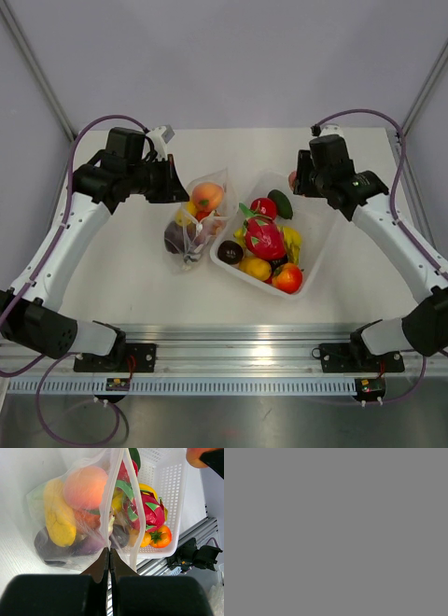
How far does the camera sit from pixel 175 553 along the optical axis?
1.916 ft

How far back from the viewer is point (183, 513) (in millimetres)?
599

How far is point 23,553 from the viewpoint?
32.9 cm

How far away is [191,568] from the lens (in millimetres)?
648

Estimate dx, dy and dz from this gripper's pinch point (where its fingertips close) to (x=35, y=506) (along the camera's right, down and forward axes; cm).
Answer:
(-17.9, -8.2, 17.0)

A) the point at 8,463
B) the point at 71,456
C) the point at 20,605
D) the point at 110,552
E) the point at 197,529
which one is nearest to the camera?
the point at 20,605

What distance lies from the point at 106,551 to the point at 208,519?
797 millimetres

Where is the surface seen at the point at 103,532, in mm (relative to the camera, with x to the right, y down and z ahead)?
(-9, 0, 137)

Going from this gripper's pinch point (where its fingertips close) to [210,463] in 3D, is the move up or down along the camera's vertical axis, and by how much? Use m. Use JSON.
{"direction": "up", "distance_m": 0.140}

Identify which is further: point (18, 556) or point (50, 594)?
point (18, 556)

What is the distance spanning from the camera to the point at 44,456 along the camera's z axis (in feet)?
1.079

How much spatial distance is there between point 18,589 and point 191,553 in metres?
0.637

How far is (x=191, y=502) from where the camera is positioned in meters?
0.614

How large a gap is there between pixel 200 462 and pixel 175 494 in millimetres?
199

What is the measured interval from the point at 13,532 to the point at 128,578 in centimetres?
36.7

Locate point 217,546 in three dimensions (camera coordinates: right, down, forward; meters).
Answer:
(0.591, 0.073, 0.761)

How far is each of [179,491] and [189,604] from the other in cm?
47.0

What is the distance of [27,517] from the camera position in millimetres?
325

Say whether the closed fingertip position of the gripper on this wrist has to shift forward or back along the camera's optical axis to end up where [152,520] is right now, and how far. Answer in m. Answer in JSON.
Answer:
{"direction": "forward", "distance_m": 0.168}

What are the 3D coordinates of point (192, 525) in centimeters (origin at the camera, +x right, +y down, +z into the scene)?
(37.9, -3.8, 64.0)

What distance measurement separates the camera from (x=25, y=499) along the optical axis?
0.320 m

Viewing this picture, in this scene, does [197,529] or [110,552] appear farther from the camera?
[197,529]

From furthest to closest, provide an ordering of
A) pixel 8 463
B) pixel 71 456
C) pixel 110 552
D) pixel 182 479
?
pixel 182 479 > pixel 71 456 > pixel 8 463 > pixel 110 552

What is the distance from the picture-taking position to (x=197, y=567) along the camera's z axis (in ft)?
1.745

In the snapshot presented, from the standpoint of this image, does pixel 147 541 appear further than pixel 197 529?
No

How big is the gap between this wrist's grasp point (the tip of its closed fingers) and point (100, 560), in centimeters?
4.8

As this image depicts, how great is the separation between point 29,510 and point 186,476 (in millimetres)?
460
